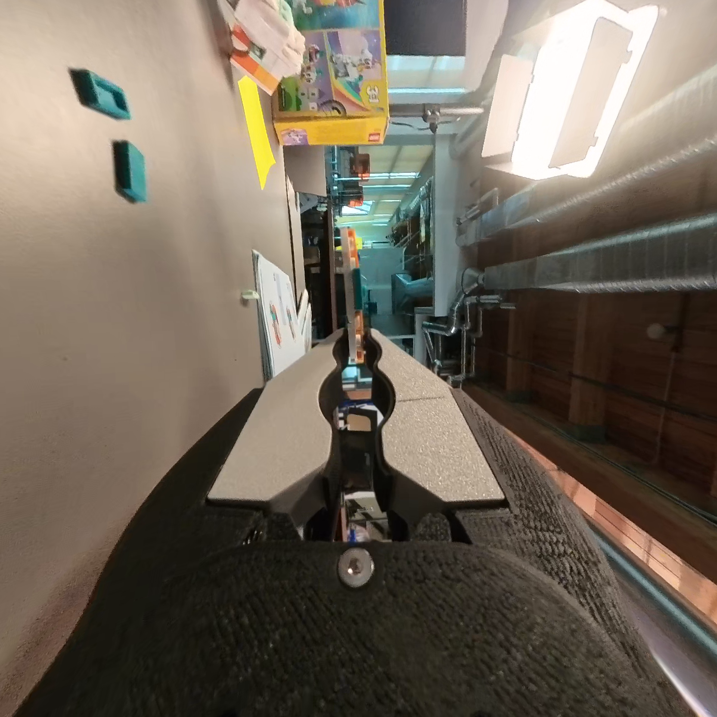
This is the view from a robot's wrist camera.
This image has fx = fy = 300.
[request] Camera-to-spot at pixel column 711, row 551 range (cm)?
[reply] 181.3
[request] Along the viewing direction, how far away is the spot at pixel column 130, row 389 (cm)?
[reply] 9.6
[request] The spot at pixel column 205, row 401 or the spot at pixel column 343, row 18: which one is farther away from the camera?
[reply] spot at pixel column 343, row 18
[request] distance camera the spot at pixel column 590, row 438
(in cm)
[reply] 315.2
